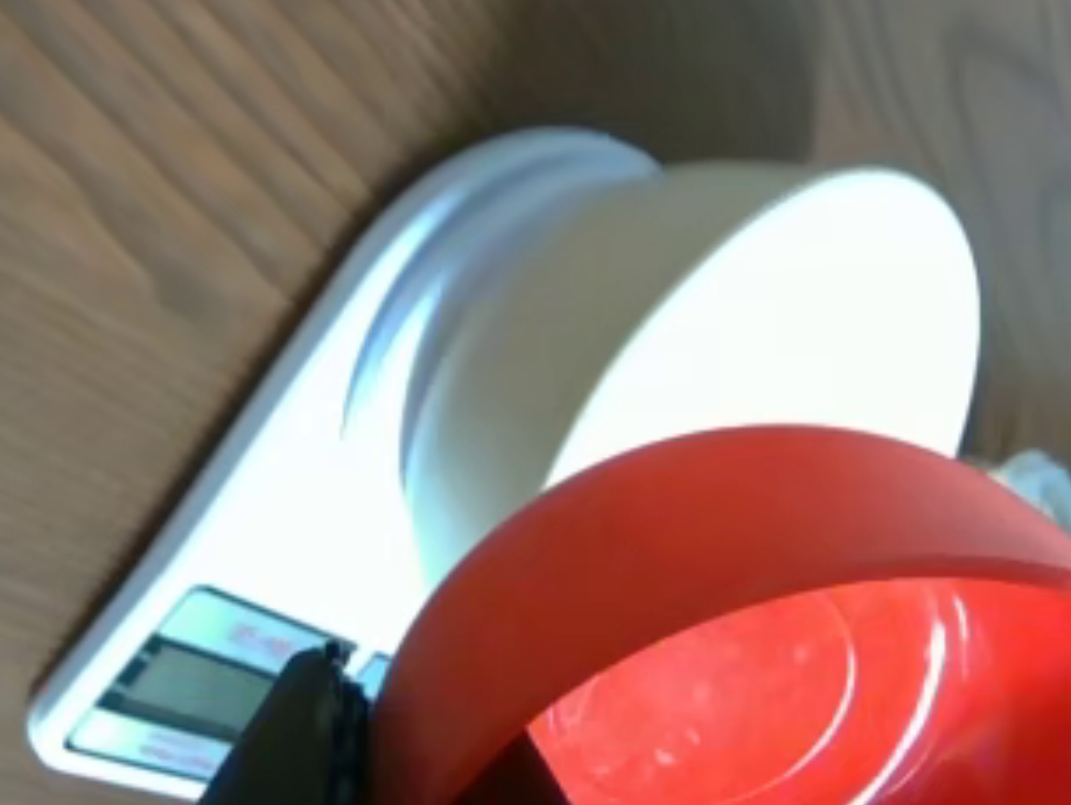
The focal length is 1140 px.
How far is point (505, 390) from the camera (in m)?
0.23
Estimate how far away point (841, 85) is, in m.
0.40
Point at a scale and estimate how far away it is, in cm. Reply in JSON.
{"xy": [295, 561], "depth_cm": 29.5}
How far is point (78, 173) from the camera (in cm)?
24.8
